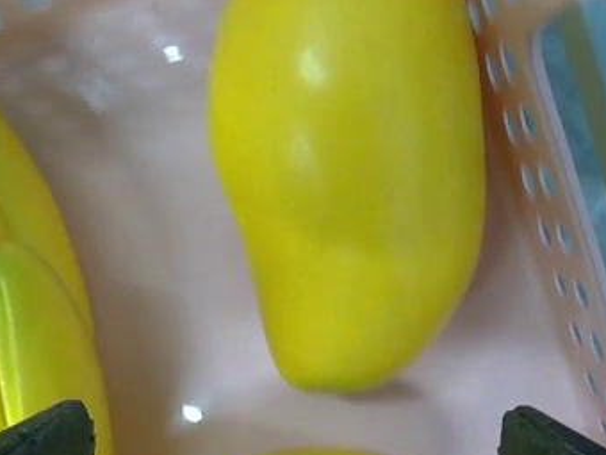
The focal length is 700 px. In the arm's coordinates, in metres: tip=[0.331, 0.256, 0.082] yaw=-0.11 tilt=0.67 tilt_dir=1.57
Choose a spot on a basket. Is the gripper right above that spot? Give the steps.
Basket: at (81, 13)
Spot straight below the gripper: (319, 375)
Gap right in the image ≈ -0.072 m
Gap up in the image ≈ 0.095 m
Image right, in the arm's axes = (cos(yaw), sin(yaw)) = (cos(-0.11), sin(-0.11)) = (0.994, -0.110)
Image up, in the arm's axes = (-sin(yaw), cos(yaw)) = (0.110, 0.994)
Move = gap right * image right + gap up * image up = -0.072 * (0.994, -0.110) + 0.095 * (0.110, 0.994) = (-0.061, 0.102) m
New position = tip + move = (0.331, 0.256) + (-0.061, 0.102) = (0.270, 0.358) m
Length of the move = sqrt((-0.061)^2 + 0.102^2) = 0.119 m
Lined up (within 0.02 m)? 0.119 >= 0.02, so no
